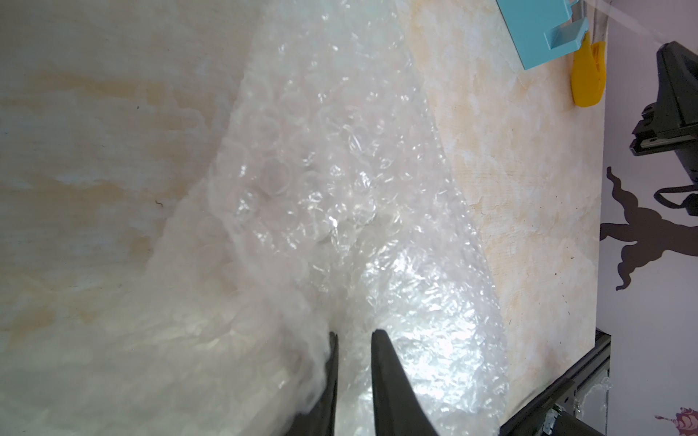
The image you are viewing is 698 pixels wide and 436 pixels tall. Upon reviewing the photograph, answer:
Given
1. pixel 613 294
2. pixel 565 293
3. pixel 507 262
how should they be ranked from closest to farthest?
pixel 507 262 < pixel 565 293 < pixel 613 294

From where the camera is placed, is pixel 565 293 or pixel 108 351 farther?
pixel 565 293

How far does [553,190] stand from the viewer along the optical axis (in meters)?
0.389

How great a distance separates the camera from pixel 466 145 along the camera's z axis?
270mm

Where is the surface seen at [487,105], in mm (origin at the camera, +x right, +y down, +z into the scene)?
(163, -119, 288)

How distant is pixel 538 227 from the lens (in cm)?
36.6

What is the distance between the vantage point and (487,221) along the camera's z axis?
0.296 metres

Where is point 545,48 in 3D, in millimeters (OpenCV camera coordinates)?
(238, -187, 296)

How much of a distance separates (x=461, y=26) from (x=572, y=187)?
1.141 feet

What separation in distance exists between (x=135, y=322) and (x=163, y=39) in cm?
14.5

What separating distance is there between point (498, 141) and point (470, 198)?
0.086 metres

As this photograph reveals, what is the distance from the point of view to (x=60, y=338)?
0.118 metres

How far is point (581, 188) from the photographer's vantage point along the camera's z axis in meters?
0.447

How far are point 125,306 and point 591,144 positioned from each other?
69.1 centimetres

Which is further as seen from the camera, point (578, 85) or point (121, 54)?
point (578, 85)

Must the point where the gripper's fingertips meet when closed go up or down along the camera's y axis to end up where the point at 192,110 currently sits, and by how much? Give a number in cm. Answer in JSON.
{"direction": "up", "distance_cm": 10.5}

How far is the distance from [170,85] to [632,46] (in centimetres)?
83.2

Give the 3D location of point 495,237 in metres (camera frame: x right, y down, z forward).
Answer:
(0.183, 0.029, 0.307)

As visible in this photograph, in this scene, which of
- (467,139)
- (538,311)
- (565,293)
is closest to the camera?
(467,139)

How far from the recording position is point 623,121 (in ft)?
1.720

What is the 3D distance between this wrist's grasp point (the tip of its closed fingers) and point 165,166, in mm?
132

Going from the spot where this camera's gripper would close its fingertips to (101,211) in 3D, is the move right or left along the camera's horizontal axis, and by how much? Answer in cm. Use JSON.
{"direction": "left", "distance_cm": 12.6}

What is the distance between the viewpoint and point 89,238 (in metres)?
0.121

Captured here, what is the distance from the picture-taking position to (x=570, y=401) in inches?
16.65

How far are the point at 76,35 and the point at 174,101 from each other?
0.044 m

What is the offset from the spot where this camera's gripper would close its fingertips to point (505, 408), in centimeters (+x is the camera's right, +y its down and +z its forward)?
(21.4, 20.4, 24.0)

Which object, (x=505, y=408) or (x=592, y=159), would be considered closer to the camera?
(x=505, y=408)
